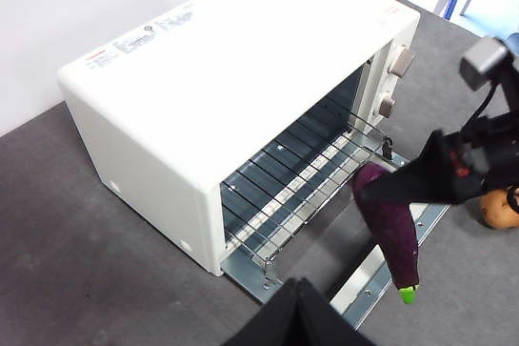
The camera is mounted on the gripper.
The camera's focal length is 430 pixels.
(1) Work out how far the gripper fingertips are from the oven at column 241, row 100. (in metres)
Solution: About 0.316 metres straight-line.
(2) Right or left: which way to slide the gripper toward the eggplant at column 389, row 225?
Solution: The eggplant at column 389, row 225? right.
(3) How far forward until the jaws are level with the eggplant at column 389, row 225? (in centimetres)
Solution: Something like 25.8 centimetres.
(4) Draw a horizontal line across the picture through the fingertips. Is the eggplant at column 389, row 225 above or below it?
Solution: The eggplant at column 389, row 225 appears above the fingertips in the picture.
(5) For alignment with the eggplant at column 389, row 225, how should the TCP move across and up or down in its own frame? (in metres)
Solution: Shift 0.084 metres to the right and 0.084 metres down.
